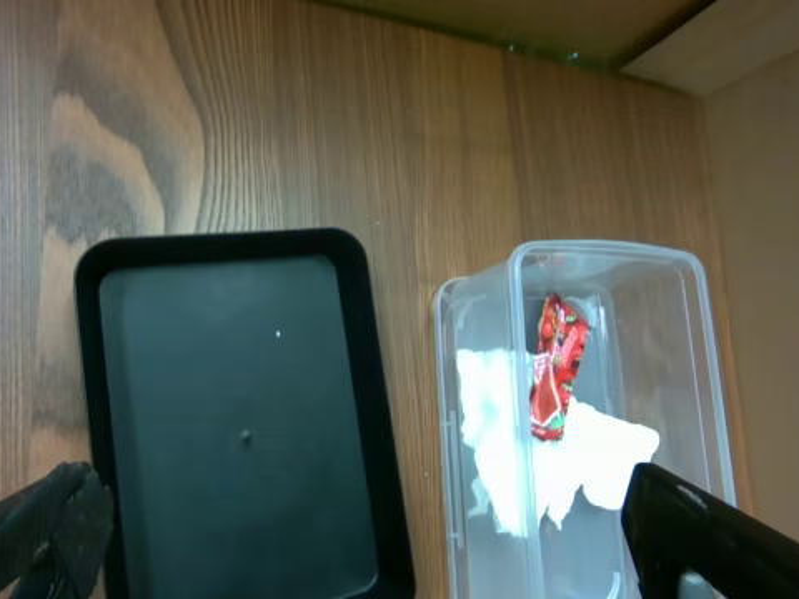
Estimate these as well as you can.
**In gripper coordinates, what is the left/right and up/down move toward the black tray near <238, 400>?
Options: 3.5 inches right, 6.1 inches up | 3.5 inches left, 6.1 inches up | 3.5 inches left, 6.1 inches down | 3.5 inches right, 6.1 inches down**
3.5 inches left, 6.1 inches down

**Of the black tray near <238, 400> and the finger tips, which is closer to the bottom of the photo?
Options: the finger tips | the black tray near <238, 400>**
the finger tips

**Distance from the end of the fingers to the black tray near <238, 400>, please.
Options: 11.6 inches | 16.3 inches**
11.6 inches

